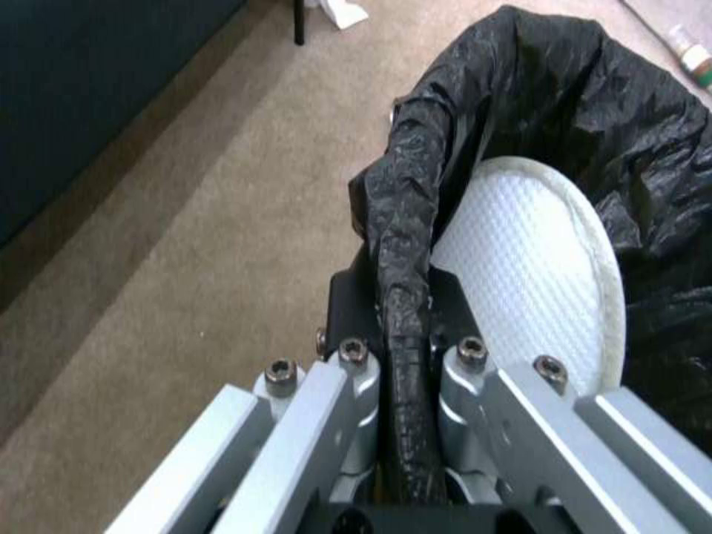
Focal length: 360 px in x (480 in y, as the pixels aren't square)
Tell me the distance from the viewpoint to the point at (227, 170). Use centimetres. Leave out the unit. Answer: 66.7
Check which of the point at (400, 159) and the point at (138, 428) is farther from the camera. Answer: point at (138, 428)
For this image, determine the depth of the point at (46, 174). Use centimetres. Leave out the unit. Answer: 38.8
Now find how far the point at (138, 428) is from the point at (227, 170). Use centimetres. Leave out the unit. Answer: 35.5
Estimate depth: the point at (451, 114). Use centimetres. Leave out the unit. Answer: 12.9
